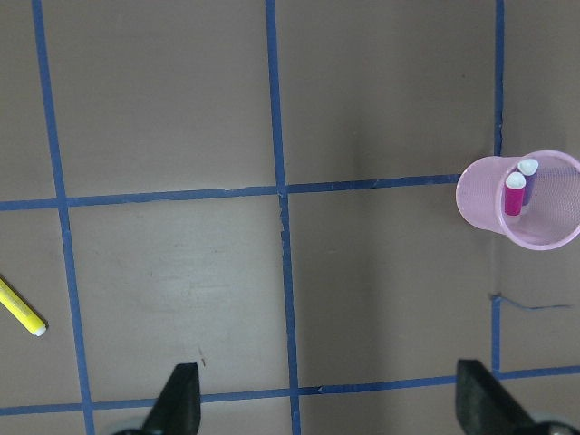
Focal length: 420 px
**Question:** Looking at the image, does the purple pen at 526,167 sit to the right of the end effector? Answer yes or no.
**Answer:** yes

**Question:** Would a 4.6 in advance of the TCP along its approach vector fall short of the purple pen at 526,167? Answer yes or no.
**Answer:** yes

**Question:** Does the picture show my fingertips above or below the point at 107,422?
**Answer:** above

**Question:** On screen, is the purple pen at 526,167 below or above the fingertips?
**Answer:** above

